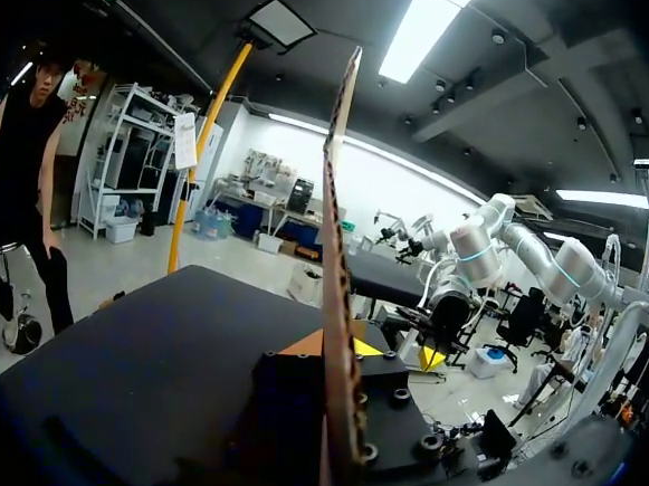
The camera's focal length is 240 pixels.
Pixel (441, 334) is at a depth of 1.2 ft.
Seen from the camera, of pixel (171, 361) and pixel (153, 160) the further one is pixel (153, 160).
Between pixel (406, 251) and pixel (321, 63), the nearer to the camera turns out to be pixel (406, 251).
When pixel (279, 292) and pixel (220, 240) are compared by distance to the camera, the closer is pixel (279, 292).
